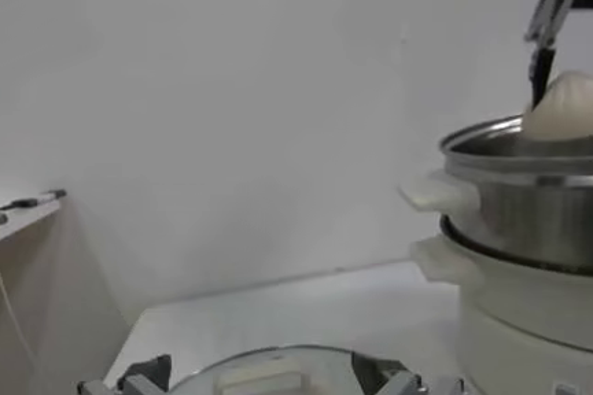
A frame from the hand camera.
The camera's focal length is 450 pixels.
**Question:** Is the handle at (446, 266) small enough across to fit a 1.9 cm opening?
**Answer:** Nope

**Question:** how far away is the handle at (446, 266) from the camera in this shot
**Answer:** 36.2 cm

